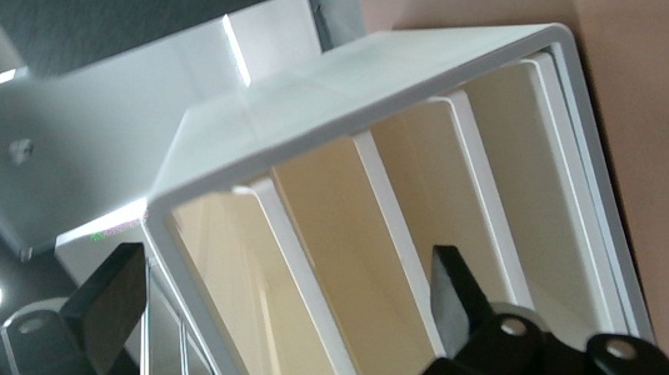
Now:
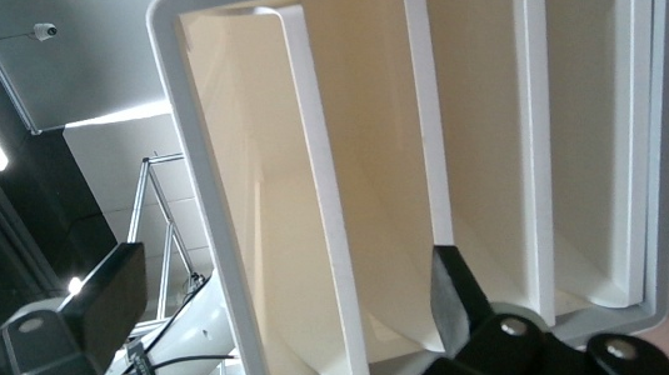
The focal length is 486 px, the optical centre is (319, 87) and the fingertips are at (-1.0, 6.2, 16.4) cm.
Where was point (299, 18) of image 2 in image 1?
[271, 191]
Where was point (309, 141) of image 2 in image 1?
[302, 290]
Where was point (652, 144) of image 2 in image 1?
[599, 216]
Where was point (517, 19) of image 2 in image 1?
[459, 140]
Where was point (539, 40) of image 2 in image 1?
[480, 156]
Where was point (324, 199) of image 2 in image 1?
[319, 324]
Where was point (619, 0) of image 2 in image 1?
[540, 103]
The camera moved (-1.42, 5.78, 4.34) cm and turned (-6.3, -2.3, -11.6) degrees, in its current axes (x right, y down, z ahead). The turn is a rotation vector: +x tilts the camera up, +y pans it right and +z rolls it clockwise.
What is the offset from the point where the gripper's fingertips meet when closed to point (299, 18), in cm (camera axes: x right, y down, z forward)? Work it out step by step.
Same point in image 1: (271, 191)
Lens distortion: small
Corrected for the turn = (271, 191) rotated by (6.3, 2.3, 11.6) degrees = (277, 127)
Shift in y = 127 − 18 = 109 px
Pixels from centre = 127 − 87 = 40 px
Depth = (focal length × move down − pixels from centre × move ahead) ÷ shift = (486 × 5.78 − 40 × 4.34) ÷ 109 = (2809.08 − 173.6) ÷ 109 = 2635.48 ÷ 109 = 24.2 cm
Right of the camera = (x − centre x) × depth ÷ focal length = (299 − 319) × 24.2 ÷ 486 = -1.0 cm
Down from the camera = (y − centre y) × depth ÷ focal length = (18 − 87) × 24.2 ÷ 486 = -3.4 cm
From the fingertips = (right, down, depth) − fingertips = (-1.0, -3.4, 24.2) − (-1.0, 6.2, 16.4) = (0.0, -9.6, 7.8) cm
Is that point where the fingertips would close? no
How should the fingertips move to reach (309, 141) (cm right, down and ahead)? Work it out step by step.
Same point in image 1: (302, 290)
Lens distortion: small
Corrected for the turn = (302, 290) rotated by (6.3, 2.3, 11.6) degrees = (288, 225)
Shift in y = 225 − 141 = 84 px
Pixels from centre = 225 − 87 = 138 px
Depth = (focal length × move down − pixels from centre × move ahead) ÷ shift = (486 × 5.78 − 138 × 4.34) ÷ 84 = (2809.08 − 598.92) ÷ 84 = 2210.16 ÷ 84 = 26.3 cm
Right of the camera = (x − centre x) × depth ÷ focal length = (309 − 319) × 26.3 ÷ 486 = -0.5 cm
Down from the camera = (y − centre y) × depth ÷ focal length = (141 − 87) × 26.3 ÷ 486 = 2.9 cm
From the fingertips = (right, down, depth) − fingertips = (-0.5, 2.9, 26.3) − (-1.0, 6.2, 16.4) = (0.5, -3.3, 9.9) cm
Is that point where the fingertips would close? no
